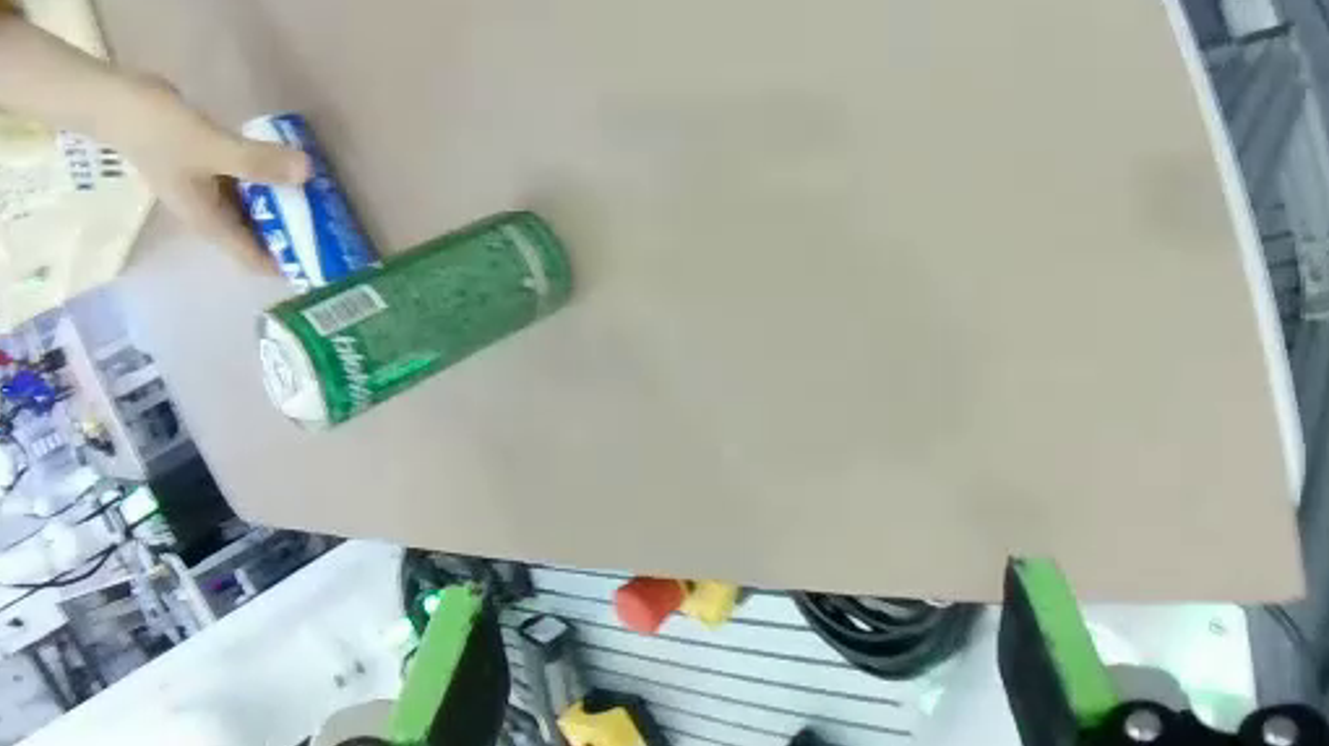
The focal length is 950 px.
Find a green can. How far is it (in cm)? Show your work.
Pixel: (415, 316)
Edge pixels: (389, 258), (437, 371)
Size in pixels = sqrt((437 - 389)**2 + (371 - 258)**2) = 123 px
True size ~ 4.7 cm
Distance from the camera = focal length * true size / size in pixels = 950 * 4.7 / 123 = 36.3 cm
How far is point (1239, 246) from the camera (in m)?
0.218
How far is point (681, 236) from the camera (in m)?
0.345
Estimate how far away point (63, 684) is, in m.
3.287
